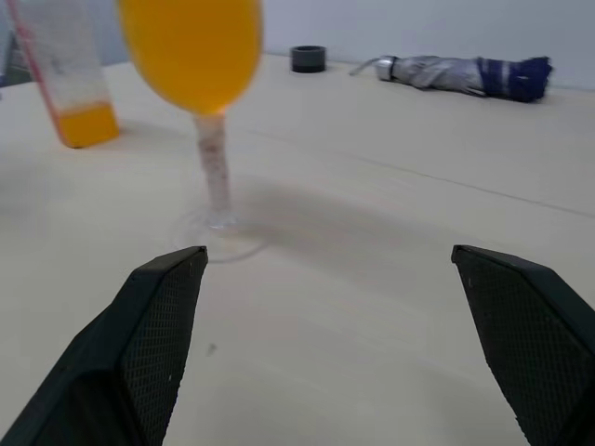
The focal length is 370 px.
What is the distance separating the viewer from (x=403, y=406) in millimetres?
140

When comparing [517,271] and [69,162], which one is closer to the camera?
[517,271]

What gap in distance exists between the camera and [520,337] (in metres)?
0.073

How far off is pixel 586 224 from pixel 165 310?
0.291m

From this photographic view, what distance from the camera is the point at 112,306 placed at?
0.217ft

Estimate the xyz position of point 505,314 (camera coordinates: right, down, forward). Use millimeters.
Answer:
(46, 20, 78)

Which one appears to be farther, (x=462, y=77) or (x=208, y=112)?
(x=462, y=77)

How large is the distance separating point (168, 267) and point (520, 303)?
73 mm

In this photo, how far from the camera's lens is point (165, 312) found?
0.072 metres

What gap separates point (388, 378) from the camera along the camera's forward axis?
15.5 centimetres

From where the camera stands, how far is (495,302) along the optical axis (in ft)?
0.270

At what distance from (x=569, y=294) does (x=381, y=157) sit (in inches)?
11.66

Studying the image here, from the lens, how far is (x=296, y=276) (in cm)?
21.7

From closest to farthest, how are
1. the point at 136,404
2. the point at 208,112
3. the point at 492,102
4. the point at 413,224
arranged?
the point at 136,404 < the point at 208,112 < the point at 413,224 < the point at 492,102

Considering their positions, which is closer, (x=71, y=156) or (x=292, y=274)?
(x=292, y=274)

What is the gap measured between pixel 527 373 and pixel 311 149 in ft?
1.057

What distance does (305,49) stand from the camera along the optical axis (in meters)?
0.664

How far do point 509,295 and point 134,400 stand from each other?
76mm

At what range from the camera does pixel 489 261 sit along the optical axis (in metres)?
0.086

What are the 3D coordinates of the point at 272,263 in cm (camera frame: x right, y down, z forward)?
(-1.2, 2.6, 22.8)

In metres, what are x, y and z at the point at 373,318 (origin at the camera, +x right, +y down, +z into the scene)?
(0.041, 0.049, 0.187)

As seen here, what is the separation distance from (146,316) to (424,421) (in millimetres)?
113

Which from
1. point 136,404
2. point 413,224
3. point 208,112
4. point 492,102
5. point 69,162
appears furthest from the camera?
point 492,102
